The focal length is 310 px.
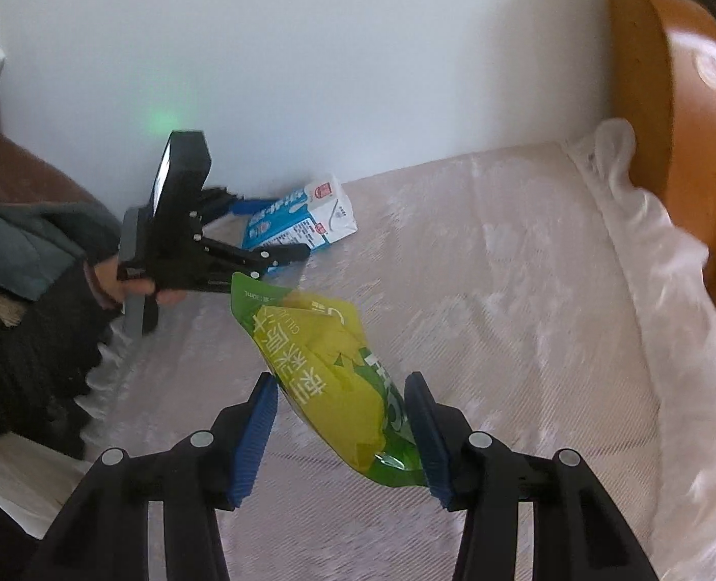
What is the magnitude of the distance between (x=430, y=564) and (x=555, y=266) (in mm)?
222

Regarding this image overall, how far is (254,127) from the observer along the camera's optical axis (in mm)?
315

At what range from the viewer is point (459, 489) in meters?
0.063

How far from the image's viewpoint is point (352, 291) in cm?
27.0

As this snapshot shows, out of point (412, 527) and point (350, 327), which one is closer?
point (350, 327)

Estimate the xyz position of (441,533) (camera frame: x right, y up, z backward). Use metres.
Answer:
(0.053, -0.143, -0.140)

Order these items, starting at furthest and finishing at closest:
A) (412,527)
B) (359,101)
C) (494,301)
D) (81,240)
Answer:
(81,240) > (359,101) > (494,301) > (412,527)

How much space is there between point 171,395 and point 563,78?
0.541m

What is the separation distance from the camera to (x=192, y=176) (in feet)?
0.613

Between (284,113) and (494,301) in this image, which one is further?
(284,113)

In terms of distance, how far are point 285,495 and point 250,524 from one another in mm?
45

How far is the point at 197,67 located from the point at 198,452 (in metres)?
0.363

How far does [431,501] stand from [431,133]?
33.2 centimetres

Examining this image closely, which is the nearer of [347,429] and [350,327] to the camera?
[347,429]

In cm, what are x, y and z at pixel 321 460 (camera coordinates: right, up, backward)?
(-2.4, -12.0, -19.7)

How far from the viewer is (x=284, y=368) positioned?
107 mm

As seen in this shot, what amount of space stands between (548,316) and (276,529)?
0.812ft

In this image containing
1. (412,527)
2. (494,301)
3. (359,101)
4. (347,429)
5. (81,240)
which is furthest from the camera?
(81,240)

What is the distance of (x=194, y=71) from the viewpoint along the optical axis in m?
0.249

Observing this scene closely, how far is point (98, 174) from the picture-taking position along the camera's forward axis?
0.357 m

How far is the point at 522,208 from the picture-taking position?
245 millimetres

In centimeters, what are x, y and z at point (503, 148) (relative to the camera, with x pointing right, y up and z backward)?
(16.3, 15.8, -29.7)

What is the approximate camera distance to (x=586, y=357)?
0.160 metres
